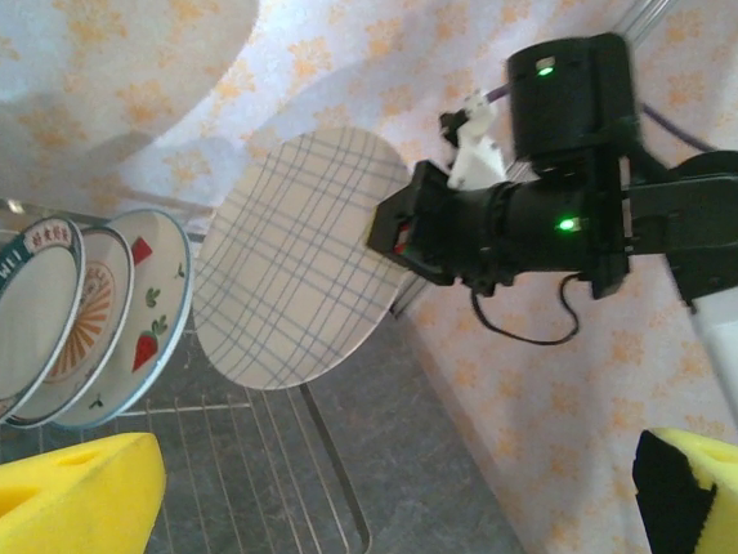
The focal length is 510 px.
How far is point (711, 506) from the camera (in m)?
0.071
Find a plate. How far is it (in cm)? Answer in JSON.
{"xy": [161, 299], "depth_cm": 44.3}
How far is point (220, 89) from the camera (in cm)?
56.9
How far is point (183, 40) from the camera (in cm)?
51.5
